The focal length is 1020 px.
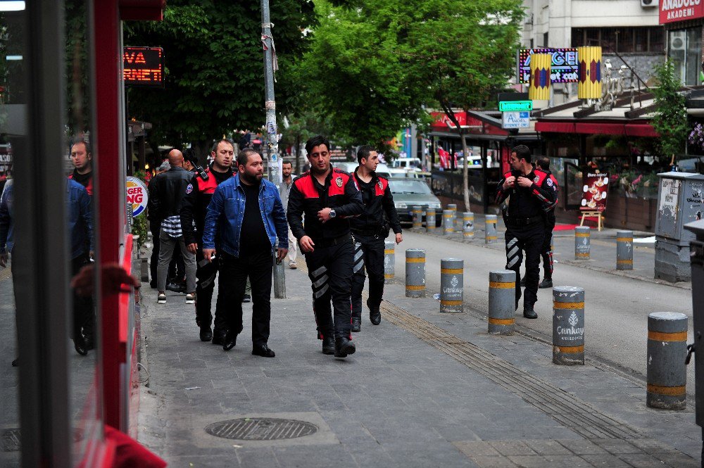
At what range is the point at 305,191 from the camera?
9164mm

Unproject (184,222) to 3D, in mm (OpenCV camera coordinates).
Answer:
(-1659, -119, 10156)

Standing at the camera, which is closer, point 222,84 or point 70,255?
point 70,255

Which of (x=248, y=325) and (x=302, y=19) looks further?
(x=302, y=19)

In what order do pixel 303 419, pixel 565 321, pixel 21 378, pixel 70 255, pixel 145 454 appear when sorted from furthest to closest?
1. pixel 565 321
2. pixel 303 419
3. pixel 145 454
4. pixel 70 255
5. pixel 21 378

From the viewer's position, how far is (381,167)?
158ft

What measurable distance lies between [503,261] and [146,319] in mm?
10262

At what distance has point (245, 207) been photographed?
8969 mm

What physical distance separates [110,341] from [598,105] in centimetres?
2938

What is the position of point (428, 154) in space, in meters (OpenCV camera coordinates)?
(4.75, -4.94, 63.62)

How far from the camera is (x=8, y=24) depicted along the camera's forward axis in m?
1.77

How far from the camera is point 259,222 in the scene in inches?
354

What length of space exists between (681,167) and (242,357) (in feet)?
58.8

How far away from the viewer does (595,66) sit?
31500mm

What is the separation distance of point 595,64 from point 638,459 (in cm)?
2705

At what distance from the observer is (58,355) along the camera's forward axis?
1.92m

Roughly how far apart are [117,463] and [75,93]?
42.4 inches

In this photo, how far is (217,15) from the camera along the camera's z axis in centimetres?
2291

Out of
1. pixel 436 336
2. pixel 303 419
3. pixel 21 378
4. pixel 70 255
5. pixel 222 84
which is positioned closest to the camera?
pixel 21 378

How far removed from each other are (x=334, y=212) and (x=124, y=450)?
603 cm

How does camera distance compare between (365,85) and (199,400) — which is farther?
(365,85)

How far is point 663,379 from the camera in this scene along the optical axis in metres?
7.13

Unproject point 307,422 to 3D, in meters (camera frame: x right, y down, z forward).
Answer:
(-0.29, 1.22, 6.64)
